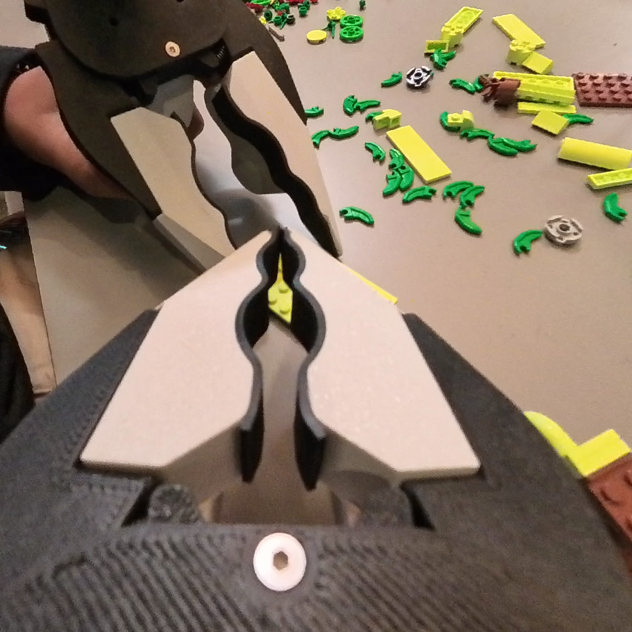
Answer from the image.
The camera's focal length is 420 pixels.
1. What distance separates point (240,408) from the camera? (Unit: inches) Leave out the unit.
2.9
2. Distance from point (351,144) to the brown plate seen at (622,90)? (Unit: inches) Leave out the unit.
6.8
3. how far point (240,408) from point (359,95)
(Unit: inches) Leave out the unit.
10.7
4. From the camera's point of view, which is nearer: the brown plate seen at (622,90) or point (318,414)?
point (318,414)
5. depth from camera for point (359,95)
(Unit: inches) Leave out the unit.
11.1
